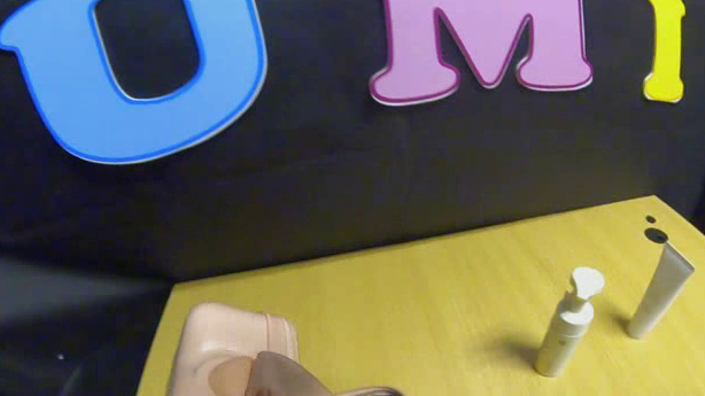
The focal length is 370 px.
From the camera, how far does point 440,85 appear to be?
1.529 feet

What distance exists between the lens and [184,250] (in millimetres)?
568

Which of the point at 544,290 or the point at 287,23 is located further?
the point at 544,290

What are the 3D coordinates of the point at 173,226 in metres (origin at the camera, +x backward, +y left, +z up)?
(-0.535, 0.279, -0.042)

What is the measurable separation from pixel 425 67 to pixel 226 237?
1.342 ft

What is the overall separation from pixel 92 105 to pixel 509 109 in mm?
569

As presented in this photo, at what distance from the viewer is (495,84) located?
1.555ft

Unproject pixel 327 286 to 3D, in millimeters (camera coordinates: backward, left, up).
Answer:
(-598, 42, -164)

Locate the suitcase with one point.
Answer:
(223,387)

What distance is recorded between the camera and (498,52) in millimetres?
445

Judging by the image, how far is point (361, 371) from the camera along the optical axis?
0.450 meters

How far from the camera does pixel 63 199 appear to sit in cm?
45.5

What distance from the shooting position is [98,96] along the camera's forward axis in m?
0.372

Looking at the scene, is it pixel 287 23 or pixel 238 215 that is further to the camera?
pixel 238 215

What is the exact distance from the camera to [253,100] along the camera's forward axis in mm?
440

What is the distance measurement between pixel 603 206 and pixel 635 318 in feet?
1.216

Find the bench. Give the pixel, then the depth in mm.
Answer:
[424,318], 516 mm

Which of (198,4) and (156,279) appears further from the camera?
(156,279)

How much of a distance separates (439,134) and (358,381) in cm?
40.3
